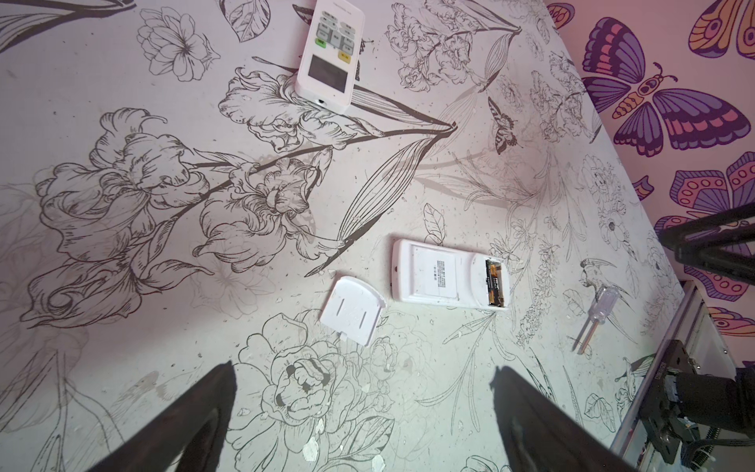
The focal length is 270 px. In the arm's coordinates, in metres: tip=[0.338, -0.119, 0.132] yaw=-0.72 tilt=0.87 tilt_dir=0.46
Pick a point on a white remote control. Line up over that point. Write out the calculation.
White remote control: at (326, 76)
Where the gripper would land: (291, 354)
Offset right in the picture ≈ 0.010 m
Offset up in the picture ≈ 0.234 m
Picture right, in the arm's axes = (cos(yaw), sin(yaw)) = (cos(-0.72), sin(-0.72)) = (0.752, -0.659)
Picture up, in the arm's axes = (-sin(yaw), cos(yaw)) = (0.659, 0.752)
Move = offset right × picture right + offset up × picture up = 0.010 × (0.752, -0.659) + 0.234 × (0.659, 0.752) = (0.162, 0.169) m
New position = tip + move = (0.338, -0.119) + (0.162, 0.169) = (0.500, 0.050) m
Length of the move = √(0.162² + 0.169²) = 0.234 m
Already lined up (within 0.02 m)? 0.234 ≥ 0.02, so no
